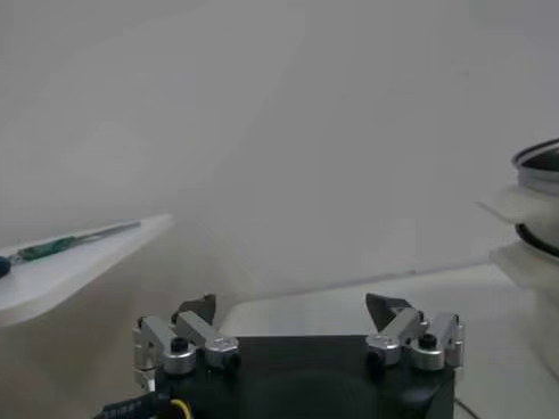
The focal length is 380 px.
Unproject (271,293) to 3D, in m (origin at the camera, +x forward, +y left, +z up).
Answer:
(0.718, 0.016, -0.161)

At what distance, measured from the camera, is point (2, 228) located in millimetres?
732

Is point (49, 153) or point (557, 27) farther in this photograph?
point (49, 153)

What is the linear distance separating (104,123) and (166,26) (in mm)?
201

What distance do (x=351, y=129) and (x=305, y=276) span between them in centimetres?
27.8

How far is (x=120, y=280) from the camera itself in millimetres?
744

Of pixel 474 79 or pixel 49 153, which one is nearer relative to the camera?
pixel 474 79

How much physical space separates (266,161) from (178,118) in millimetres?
171

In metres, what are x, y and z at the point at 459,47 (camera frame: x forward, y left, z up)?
(0.589, -0.281, 0.253)

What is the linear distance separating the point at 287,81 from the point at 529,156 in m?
0.371

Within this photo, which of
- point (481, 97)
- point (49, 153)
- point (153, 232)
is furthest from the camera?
point (49, 153)

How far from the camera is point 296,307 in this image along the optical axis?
2.115ft

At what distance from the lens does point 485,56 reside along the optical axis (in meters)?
0.589

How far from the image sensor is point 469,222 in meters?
0.650

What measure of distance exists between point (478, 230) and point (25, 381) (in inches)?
40.12

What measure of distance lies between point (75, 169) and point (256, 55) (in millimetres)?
392

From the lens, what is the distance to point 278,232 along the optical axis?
0.686m

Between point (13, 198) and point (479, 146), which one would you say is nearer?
point (479, 146)

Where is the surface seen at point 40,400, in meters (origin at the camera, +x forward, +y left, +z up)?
(0.849, 0.559, -0.445)

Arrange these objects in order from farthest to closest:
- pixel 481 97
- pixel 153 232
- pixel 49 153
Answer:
pixel 49 153 → pixel 481 97 → pixel 153 232

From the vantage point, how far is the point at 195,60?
2.046 ft

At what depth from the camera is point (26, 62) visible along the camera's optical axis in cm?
64.4

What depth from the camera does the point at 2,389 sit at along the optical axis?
0.855 metres
